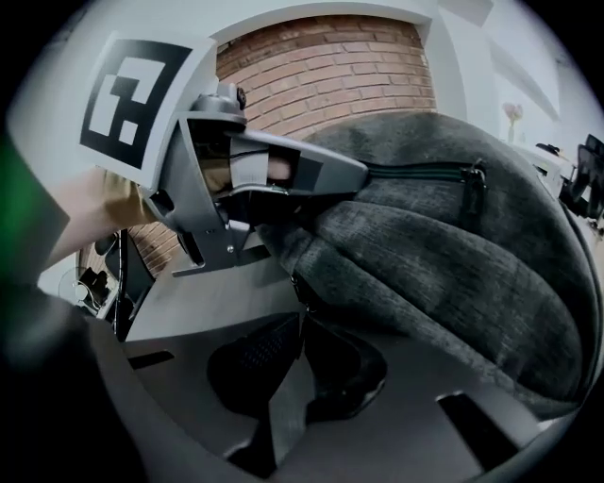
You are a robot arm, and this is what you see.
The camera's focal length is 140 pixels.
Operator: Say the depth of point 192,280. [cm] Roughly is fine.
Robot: About 27cm.
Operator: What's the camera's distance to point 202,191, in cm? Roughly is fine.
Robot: About 6cm.
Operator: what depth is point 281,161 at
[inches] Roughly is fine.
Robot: About 3in.
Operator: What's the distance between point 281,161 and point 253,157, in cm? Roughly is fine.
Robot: About 2cm.
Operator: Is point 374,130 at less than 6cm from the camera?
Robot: Nope.
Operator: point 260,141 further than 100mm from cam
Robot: Nope.
